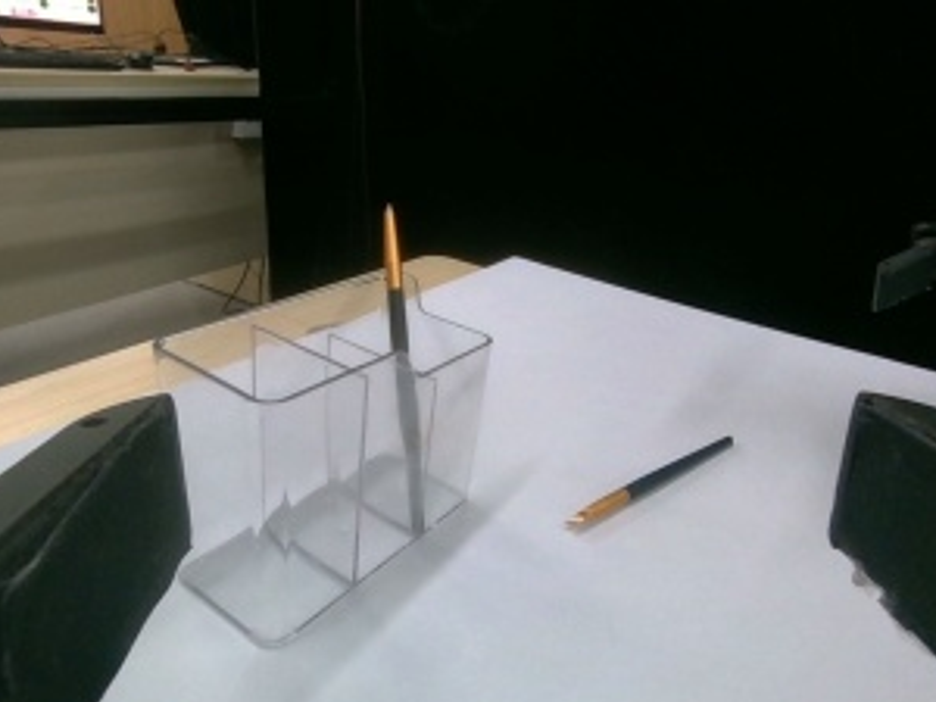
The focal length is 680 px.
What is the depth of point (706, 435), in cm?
41.0
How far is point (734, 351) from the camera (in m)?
0.536
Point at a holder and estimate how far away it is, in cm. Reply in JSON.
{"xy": [326, 419], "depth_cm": 21.6}
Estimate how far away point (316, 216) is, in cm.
151.6
